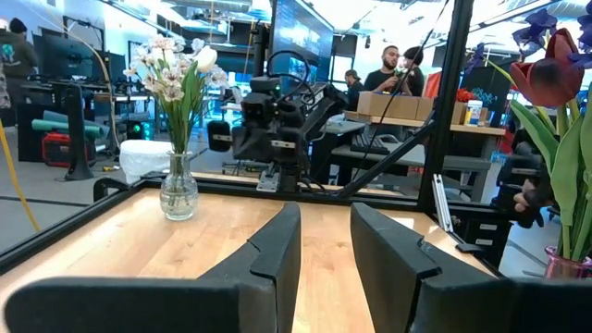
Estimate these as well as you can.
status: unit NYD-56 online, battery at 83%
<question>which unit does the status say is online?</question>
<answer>NYD-56</answer>
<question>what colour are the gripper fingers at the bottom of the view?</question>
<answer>black</answer>
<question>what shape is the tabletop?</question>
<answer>flat and rectangular</answer>
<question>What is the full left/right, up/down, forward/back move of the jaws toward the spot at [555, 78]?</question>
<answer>17.4cm right, then 4.5cm up, then 12.7cm forward</answer>
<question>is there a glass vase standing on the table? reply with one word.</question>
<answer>yes</answer>
